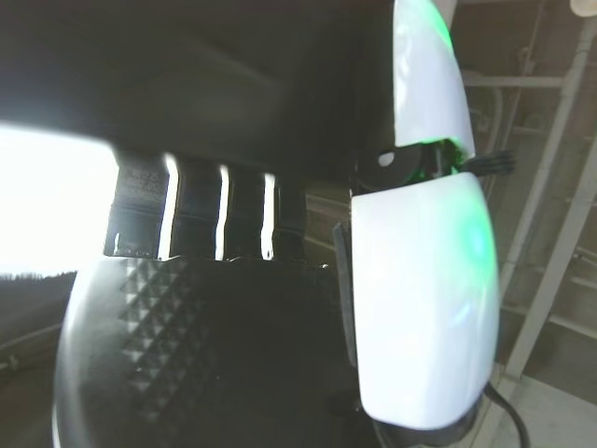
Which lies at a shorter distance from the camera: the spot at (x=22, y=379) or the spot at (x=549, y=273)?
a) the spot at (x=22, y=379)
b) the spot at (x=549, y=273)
a

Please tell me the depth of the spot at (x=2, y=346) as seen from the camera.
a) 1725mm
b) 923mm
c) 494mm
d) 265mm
c

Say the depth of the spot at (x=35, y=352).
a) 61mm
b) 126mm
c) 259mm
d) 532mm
d

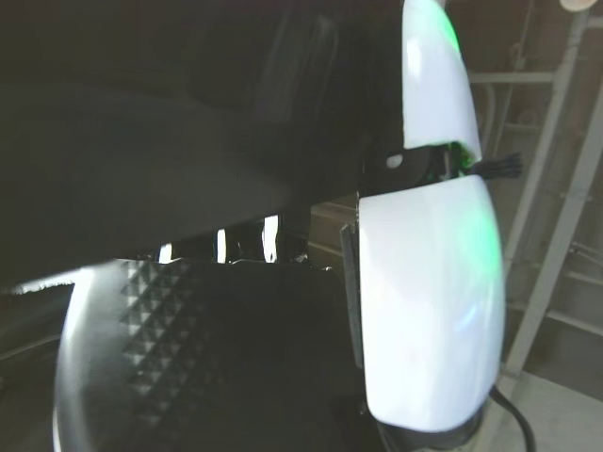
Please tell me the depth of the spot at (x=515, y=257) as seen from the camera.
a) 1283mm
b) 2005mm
b

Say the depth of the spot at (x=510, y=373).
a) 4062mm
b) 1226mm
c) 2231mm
c

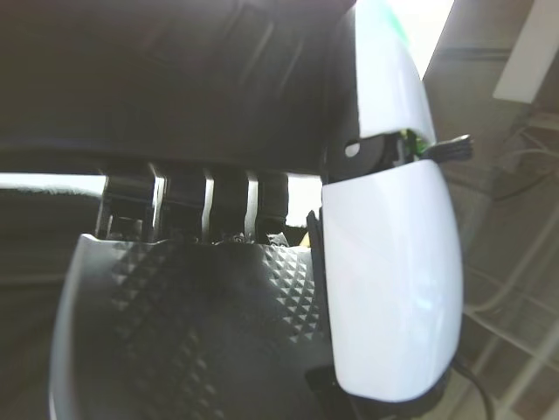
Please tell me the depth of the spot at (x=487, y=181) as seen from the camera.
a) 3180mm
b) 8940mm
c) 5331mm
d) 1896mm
d

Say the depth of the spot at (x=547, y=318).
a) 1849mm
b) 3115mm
a

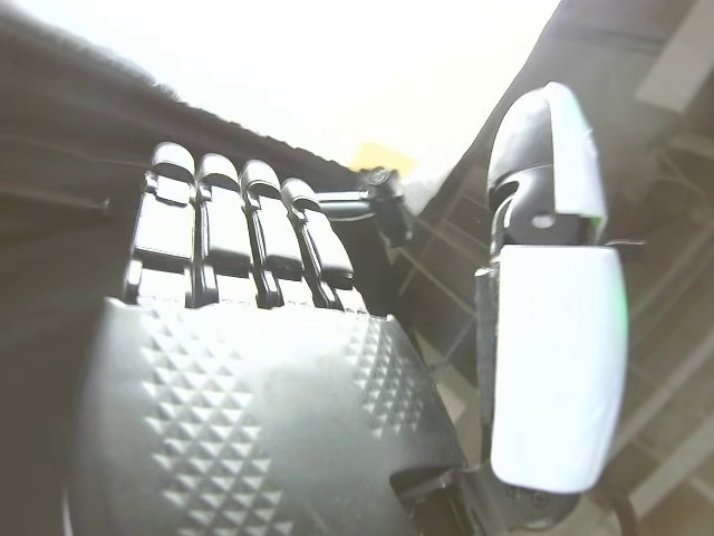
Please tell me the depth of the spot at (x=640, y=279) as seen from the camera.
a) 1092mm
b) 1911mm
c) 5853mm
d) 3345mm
b

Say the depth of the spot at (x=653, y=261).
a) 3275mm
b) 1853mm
b

